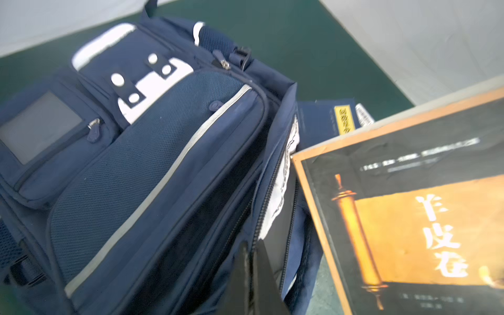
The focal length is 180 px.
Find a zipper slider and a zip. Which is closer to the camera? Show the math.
Zipper slider: pixel (93, 136), depth ≈ 21.5 cm
Zip: pixel (282, 278), depth ≈ 16.9 cm
Compare the depths: 16.9 < 21.5
Closer to the camera: zip
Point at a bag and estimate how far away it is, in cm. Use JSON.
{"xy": [156, 176], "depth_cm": 18.2}
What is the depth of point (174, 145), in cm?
18.6
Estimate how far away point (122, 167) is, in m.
0.185
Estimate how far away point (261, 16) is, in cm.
41.7
